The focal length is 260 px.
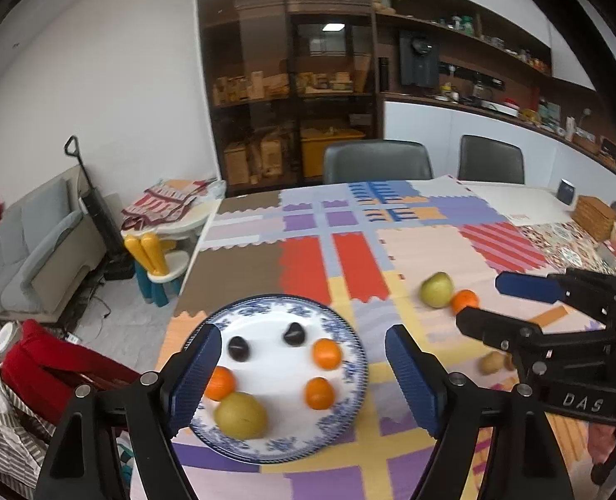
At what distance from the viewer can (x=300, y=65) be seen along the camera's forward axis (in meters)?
1.16

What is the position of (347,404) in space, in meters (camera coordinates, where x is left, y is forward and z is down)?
(-0.041, 0.220, 0.153)

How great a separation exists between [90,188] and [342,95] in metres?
1.75

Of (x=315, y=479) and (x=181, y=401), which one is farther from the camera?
(x=315, y=479)

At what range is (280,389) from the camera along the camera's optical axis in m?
0.24

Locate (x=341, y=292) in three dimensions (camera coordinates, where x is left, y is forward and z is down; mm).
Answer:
(-49, 367, 61)

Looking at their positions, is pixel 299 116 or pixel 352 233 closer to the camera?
pixel 352 233

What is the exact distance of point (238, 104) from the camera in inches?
43.22

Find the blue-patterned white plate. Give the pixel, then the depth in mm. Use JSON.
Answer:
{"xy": [348, 331], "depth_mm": 294}

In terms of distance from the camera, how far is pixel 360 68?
1055 mm

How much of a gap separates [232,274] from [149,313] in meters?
1.26

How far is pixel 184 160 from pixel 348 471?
1.75m

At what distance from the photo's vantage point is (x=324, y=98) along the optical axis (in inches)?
49.42

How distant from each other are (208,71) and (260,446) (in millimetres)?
1386

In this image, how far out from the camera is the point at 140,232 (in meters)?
1.07

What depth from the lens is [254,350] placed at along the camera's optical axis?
11.31 inches

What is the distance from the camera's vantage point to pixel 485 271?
0.38 meters

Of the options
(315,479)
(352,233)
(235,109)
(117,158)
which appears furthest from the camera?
(117,158)
